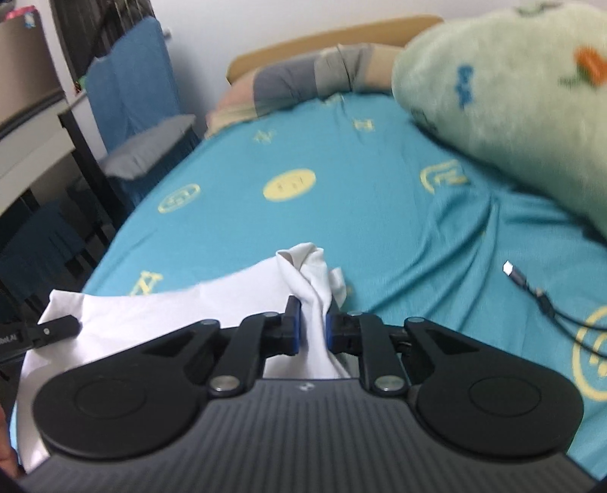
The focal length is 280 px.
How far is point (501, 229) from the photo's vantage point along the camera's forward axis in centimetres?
21.9

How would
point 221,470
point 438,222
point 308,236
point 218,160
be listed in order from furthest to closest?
point 218,160, point 308,236, point 438,222, point 221,470

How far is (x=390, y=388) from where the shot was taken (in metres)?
0.054

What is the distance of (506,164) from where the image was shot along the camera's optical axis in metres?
0.238

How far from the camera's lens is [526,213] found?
21.4 cm

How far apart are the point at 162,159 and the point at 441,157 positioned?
876mm

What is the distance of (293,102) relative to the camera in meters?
0.649

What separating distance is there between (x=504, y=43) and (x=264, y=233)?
33.0 cm

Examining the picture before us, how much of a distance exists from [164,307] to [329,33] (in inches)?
39.81

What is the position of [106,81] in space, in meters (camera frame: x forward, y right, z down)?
(0.990, -1.028, -0.782)

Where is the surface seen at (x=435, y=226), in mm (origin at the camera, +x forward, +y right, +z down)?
(231, 112, -7)

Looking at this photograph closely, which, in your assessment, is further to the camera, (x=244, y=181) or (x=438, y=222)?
(x=244, y=181)

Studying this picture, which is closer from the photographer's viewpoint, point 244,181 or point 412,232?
point 412,232

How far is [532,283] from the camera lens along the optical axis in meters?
0.174

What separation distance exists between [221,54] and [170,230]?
101.2cm

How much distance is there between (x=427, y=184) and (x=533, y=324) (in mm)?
194

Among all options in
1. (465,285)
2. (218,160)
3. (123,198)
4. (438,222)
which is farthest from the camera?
(123,198)

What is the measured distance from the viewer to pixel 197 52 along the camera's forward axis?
98.6 cm

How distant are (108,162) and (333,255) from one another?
0.901 m

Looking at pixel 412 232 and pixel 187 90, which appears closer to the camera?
pixel 412 232

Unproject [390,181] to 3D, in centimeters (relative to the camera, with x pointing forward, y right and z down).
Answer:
(31.2, 9.5, -6.2)

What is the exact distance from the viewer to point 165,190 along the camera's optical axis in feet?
1.574

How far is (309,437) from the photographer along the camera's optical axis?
4.1 centimetres
